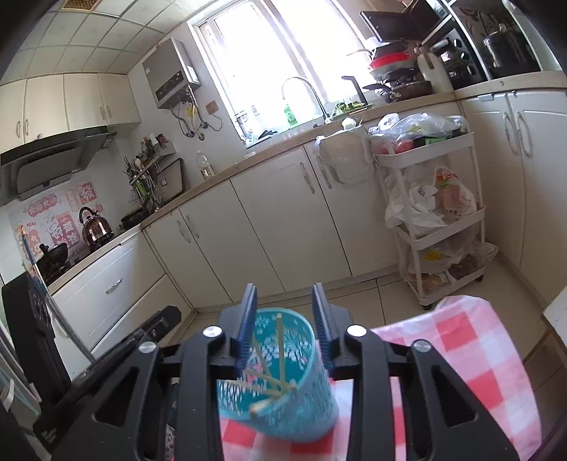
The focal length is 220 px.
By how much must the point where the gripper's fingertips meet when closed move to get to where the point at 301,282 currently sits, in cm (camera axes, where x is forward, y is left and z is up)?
(100.0, -8.5, -19.6)

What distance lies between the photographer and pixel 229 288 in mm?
1253

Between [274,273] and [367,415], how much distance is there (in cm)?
110.7

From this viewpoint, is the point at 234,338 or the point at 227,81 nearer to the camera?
the point at 234,338

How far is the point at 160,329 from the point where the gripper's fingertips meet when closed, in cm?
10.7

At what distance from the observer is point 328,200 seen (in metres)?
0.907

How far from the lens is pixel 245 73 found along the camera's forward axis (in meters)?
1.247

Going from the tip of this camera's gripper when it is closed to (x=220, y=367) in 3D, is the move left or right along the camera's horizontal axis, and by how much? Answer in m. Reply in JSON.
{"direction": "left", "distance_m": 0.026}

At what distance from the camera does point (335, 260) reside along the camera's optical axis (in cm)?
103.0

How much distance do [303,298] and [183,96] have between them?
162.5 cm

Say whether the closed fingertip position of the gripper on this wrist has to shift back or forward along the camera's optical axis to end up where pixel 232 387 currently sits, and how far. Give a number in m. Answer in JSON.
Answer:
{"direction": "forward", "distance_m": 0.075}

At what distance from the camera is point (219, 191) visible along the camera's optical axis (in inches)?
39.32

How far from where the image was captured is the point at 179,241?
1181 mm

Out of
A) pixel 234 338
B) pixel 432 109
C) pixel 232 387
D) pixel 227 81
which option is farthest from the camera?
pixel 227 81

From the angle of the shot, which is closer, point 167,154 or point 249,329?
point 249,329

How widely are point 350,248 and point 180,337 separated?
3.966ft

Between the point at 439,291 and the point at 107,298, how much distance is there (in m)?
1.568

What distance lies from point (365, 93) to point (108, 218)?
2.129 m

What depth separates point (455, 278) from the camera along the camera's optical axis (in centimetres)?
65.4

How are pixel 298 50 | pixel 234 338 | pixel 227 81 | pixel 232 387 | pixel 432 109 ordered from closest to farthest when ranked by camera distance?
1. pixel 234 338
2. pixel 232 387
3. pixel 432 109
4. pixel 298 50
5. pixel 227 81

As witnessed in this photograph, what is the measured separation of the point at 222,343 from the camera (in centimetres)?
8.0

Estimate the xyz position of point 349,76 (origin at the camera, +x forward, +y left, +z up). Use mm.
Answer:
(949, -363, 910)

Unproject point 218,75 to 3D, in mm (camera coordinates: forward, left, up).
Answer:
(1255, 500, 1228)

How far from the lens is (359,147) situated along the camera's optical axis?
648mm

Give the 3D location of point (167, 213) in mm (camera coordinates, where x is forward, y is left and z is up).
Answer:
(1117, 673, 138)

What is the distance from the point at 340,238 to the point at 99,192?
74.71 inches

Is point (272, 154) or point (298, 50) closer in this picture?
point (272, 154)
